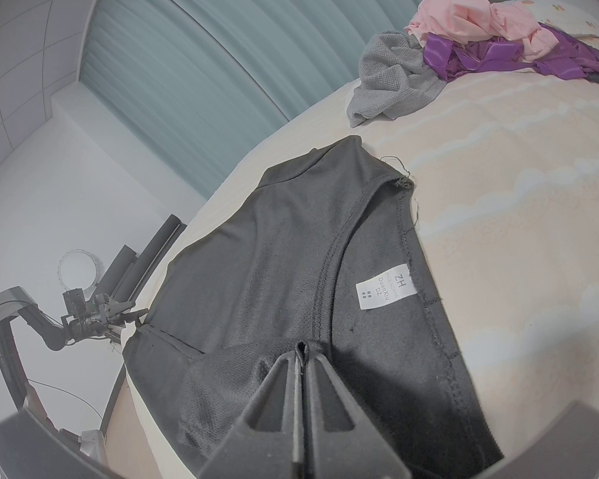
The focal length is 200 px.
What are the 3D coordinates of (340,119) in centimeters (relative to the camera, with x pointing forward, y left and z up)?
(39.9, -9.1, 26.6)

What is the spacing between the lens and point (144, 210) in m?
1.99

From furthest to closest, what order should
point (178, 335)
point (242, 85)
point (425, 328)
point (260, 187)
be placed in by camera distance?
point (242, 85) → point (260, 187) → point (178, 335) → point (425, 328)

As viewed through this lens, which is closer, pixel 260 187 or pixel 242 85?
pixel 260 187

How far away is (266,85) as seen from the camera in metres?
1.30

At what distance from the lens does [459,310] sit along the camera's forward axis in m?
0.07

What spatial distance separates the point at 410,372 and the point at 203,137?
234.4 centimetres

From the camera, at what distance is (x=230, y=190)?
0.71 m

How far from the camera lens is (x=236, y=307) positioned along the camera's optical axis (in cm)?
17.9

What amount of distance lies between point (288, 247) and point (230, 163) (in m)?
2.15

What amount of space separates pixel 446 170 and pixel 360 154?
0.266ft

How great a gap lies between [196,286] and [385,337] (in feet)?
0.93

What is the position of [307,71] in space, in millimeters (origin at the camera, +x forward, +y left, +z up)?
(1153, -57, 1177)

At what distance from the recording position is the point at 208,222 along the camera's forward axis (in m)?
0.60

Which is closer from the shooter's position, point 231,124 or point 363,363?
point 363,363

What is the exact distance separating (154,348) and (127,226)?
2412mm

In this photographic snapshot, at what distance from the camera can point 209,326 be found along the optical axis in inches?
7.42

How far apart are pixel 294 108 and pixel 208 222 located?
126.0cm

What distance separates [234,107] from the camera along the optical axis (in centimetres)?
150.7

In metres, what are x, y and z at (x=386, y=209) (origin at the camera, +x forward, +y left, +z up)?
(0.140, -0.064, 0.022)

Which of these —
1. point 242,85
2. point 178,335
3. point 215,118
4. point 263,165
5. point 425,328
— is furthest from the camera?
point 215,118

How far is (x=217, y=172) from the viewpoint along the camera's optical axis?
2.19 metres

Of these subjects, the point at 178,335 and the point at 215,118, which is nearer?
the point at 178,335
